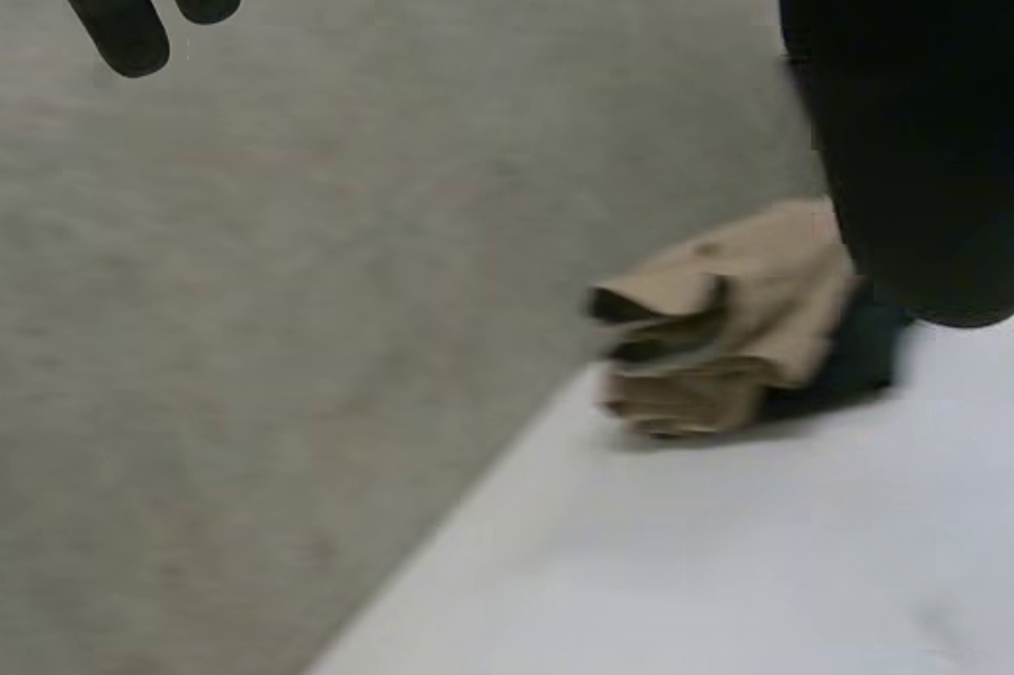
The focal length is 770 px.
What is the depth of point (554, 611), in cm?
53.6
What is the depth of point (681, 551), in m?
0.514
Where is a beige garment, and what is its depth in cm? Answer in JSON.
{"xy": [741, 303], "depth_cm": 52.2}
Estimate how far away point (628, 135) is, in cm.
121.1
